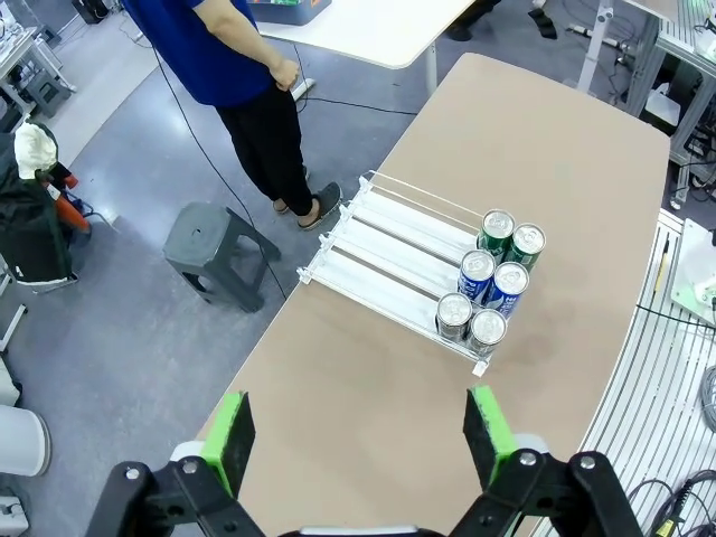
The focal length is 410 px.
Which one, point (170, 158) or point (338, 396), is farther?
point (170, 158)

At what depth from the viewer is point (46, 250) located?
1556 mm

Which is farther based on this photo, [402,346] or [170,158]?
[170,158]

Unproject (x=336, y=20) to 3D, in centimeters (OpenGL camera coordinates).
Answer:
(-7.6, 79.6, -110.8)

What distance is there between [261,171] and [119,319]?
1086 millimetres

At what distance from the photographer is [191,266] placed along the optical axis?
1395 millimetres

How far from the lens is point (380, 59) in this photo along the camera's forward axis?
99.3cm

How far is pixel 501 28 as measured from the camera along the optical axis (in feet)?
7.408

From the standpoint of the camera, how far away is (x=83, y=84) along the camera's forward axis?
2942mm

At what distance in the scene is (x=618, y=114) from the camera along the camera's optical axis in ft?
2.641

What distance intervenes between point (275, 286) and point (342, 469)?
121.1 centimetres

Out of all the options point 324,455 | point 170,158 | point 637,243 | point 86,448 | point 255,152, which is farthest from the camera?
point 170,158

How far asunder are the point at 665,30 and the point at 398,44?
4.031 ft

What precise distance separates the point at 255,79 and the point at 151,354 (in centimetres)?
133.8

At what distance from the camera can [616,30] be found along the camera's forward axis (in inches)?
83.89

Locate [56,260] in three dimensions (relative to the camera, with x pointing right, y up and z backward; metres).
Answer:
(-1.532, 0.059, -1.630)

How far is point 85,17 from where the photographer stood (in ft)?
11.289
